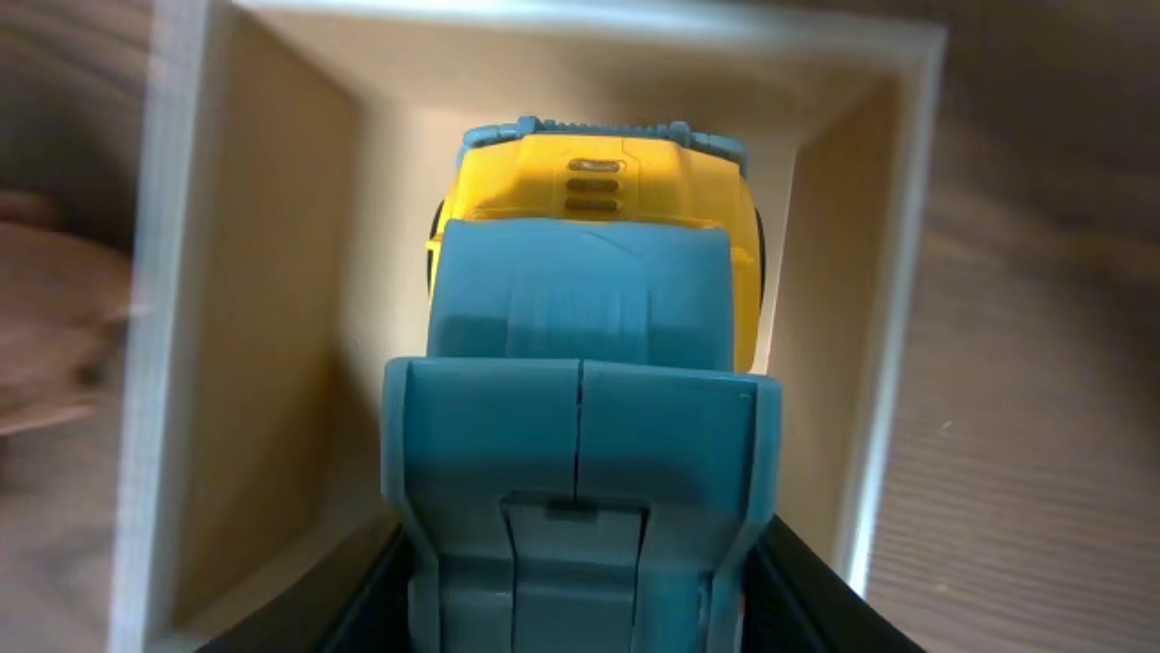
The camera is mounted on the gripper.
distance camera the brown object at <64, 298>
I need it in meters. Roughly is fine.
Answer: 0.22m
